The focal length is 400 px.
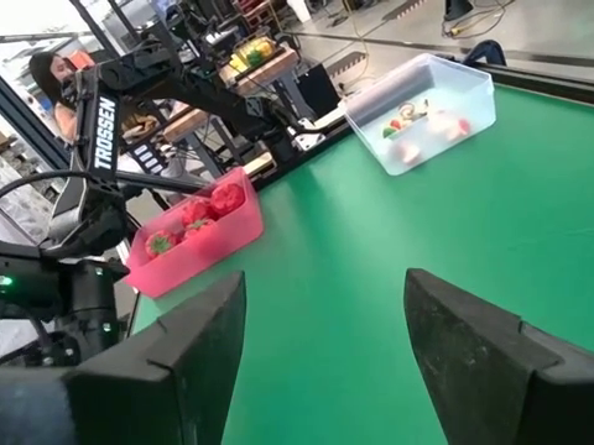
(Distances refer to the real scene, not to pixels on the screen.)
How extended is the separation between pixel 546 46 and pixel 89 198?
3.342m

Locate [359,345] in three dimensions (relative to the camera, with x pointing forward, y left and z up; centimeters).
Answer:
(40.5, -6.2, -12.3)

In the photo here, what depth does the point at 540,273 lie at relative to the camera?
0.366 metres

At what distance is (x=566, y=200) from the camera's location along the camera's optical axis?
414 mm

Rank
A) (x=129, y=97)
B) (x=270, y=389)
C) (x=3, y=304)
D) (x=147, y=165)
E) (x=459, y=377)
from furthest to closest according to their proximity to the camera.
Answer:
1. (x=147, y=165)
2. (x=129, y=97)
3. (x=270, y=389)
4. (x=3, y=304)
5. (x=459, y=377)

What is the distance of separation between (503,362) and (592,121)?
54.5 centimetres

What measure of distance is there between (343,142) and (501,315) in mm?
755

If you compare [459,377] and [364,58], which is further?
[364,58]

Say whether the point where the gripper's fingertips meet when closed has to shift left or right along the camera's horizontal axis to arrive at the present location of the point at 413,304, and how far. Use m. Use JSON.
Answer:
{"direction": "right", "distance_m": 0.020}

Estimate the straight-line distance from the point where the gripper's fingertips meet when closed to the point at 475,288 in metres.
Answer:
0.325

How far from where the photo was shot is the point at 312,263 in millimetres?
551

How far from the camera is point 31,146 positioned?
76.5 cm

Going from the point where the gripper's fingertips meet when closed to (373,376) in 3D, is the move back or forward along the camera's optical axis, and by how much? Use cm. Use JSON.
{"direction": "forward", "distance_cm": 26.1}

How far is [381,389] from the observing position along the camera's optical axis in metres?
0.357

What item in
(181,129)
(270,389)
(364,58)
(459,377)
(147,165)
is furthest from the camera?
(364,58)

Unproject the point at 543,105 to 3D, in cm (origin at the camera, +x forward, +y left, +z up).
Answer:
(55.9, -33.9, 16.1)

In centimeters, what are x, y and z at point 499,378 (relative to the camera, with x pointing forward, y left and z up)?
(6.7, -3.3, -2.6)

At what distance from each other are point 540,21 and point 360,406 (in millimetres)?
3821

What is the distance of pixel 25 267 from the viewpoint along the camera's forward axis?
35.7cm

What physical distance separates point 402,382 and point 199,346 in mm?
325

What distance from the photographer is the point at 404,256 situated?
1.547 feet

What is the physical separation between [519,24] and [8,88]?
3856 millimetres

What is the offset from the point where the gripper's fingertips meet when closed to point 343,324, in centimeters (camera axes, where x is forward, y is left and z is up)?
(33.0, -4.2, -9.2)

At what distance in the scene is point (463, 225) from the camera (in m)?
0.461

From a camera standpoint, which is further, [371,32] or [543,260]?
[371,32]

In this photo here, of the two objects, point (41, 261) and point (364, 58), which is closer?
point (41, 261)

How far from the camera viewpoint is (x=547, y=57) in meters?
2.708
